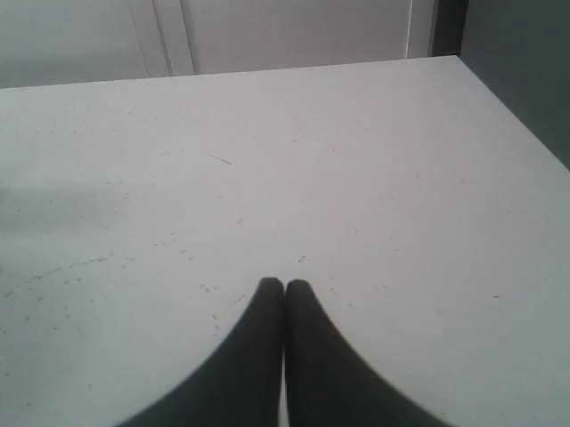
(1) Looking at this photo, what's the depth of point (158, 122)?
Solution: About 58 cm.
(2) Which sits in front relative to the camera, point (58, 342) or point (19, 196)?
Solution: Point (58, 342).
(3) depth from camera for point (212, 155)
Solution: About 50 cm.
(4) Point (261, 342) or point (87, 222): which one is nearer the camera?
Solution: Point (261, 342).
